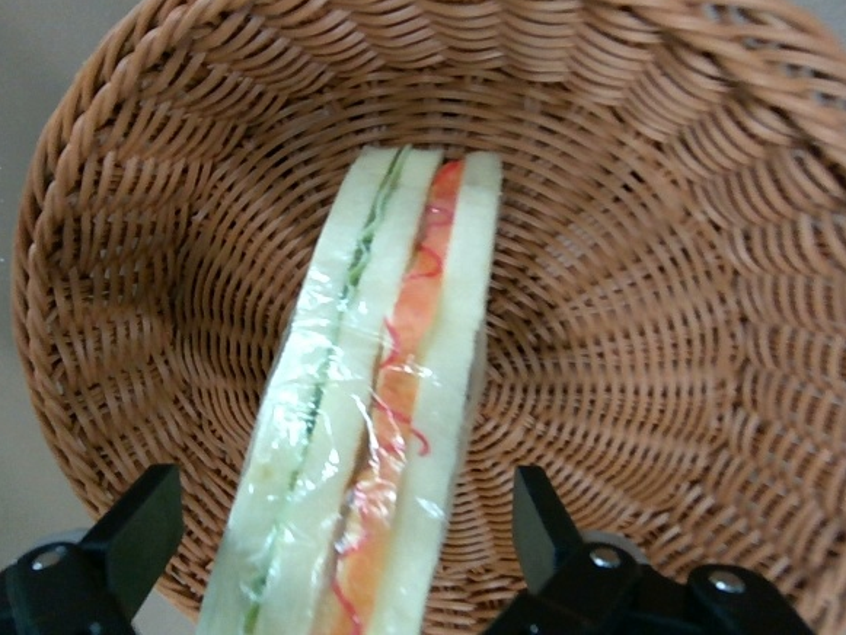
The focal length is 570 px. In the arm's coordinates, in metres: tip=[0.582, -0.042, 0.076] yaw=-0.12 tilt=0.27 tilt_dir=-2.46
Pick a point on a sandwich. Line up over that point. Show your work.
Sandwich: pixel (367, 404)
Spot straight below the gripper: (352, 473)
Gap right in the picture ≈ 0.007 m
Gap up in the picture ≈ 0.030 m
Picture right, in the arm's axes = (cos(yaw), sin(yaw)) = (cos(-0.12), sin(-0.12)) = (0.993, -0.120)
Picture up, in the arm's axes = (-sin(yaw), cos(yaw)) = (0.120, 0.993)
Move = gap right * picture right + gap up * picture up = 0.007 * (0.993, -0.120) + 0.030 * (0.120, 0.993) = (0.011, 0.029) m
New position = tip + move = (0.582, -0.042) + (0.011, 0.029) = (0.593, -0.013) m
Length of the move = sqrt(0.011^2 + 0.029^2) = 0.031 m
Lined up to begin with (within 0.02 m)? 0.031 >= 0.02, so no
